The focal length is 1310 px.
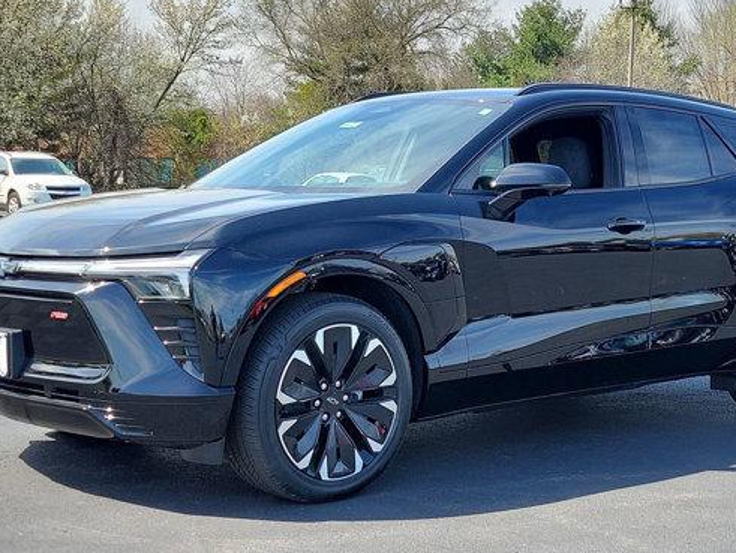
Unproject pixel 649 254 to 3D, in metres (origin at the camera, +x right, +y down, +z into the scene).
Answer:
(1.31, -0.10, 6.08)

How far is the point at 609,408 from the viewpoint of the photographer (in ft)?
23.9

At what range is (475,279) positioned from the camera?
5399mm

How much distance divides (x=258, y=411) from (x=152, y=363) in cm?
43

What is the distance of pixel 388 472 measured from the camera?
18.4 ft

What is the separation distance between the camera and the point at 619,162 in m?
6.20

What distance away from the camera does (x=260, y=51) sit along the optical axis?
5922 centimetres

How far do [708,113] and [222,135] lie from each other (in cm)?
4877

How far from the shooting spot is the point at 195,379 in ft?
15.4

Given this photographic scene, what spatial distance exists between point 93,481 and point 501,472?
1707 millimetres

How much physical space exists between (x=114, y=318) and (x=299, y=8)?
182ft

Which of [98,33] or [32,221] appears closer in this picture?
[32,221]

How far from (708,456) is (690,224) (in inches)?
43.8

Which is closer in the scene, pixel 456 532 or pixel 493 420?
pixel 456 532

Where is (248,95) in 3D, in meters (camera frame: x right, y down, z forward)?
(-5.74, -8.68, 63.15)

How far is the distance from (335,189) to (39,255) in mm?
1303

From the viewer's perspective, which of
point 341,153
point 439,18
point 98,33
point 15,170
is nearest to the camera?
point 341,153

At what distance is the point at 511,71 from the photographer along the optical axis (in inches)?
2527

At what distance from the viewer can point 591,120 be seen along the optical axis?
626 centimetres

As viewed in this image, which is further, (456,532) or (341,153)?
(341,153)

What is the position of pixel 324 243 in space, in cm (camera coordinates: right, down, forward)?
(-16, -12, 497)

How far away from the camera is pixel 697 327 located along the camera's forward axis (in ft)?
20.9

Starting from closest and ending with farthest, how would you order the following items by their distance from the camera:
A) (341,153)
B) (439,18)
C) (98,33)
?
(341,153), (98,33), (439,18)
